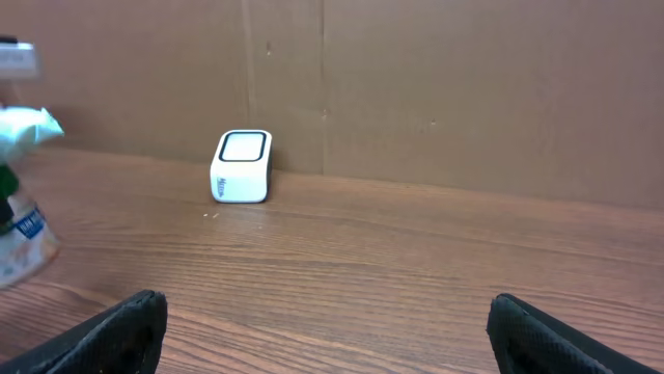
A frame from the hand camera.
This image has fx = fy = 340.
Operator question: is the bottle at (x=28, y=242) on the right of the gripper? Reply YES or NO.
NO.
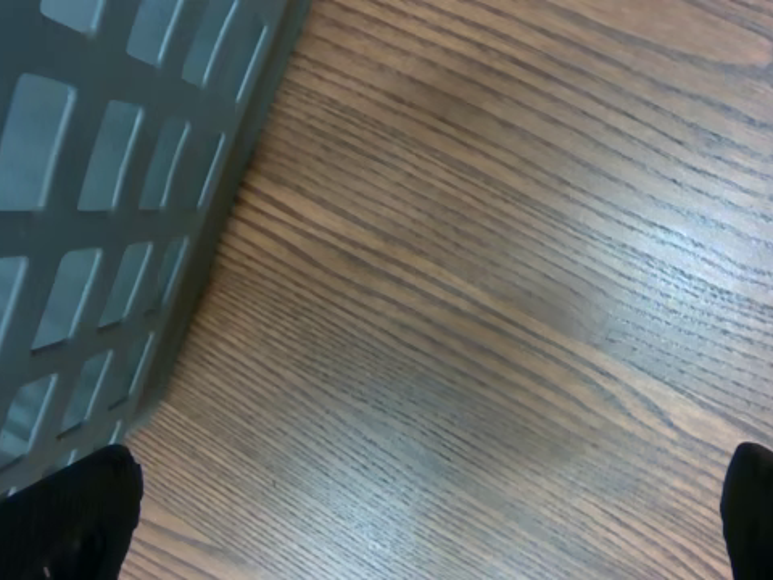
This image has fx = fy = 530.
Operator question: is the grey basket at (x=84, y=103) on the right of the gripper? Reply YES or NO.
NO.
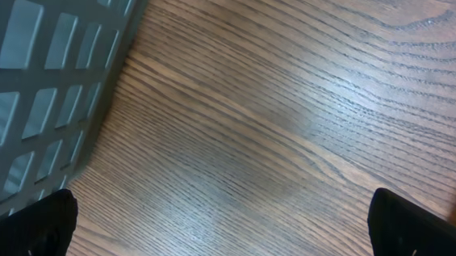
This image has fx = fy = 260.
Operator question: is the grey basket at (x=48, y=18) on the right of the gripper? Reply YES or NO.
NO.
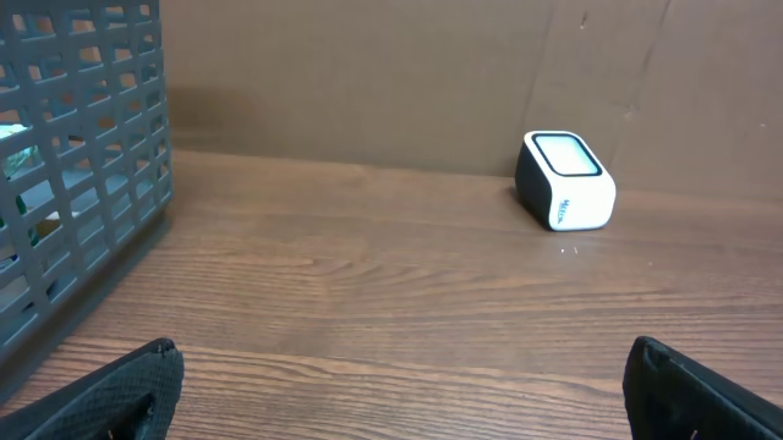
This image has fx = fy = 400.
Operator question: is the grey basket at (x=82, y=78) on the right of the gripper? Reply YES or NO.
NO.
